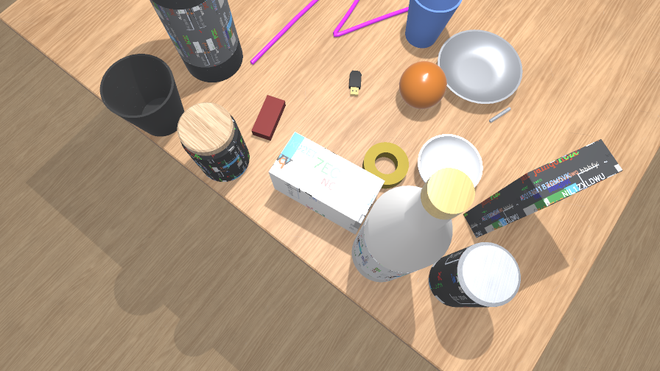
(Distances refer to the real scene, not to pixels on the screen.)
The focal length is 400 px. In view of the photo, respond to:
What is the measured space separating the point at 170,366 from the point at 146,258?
0.352 m

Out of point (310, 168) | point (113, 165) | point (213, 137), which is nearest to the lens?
point (213, 137)

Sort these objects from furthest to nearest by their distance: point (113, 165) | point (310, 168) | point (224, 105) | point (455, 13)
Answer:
1. point (113, 165)
2. point (455, 13)
3. point (224, 105)
4. point (310, 168)

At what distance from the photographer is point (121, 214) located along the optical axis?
1.381m

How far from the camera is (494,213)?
475mm

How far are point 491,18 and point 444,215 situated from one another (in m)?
0.530

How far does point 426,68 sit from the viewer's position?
1.799 ft

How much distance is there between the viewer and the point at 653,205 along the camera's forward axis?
4.742 ft

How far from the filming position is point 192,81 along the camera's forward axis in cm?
60.6

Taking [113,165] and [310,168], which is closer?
[310,168]

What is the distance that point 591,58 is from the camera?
0.638 metres

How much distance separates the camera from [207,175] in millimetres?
549

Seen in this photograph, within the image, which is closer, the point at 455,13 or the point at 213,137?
the point at 213,137

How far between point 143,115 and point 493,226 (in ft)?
1.466

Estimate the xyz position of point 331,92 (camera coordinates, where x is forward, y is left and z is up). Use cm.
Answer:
(60.8, -0.3, 14.0)

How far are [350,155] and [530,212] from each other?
253 millimetres

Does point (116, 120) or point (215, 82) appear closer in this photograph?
point (215, 82)

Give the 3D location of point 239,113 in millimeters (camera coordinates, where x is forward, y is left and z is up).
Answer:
(593, 132, 105)

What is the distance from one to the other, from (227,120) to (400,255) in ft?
0.842

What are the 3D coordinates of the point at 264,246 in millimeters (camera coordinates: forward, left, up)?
(1364, 220, -205)

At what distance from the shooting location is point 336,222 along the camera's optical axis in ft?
1.779

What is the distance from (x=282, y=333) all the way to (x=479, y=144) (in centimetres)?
94.9

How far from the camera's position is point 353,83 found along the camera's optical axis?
60.4cm
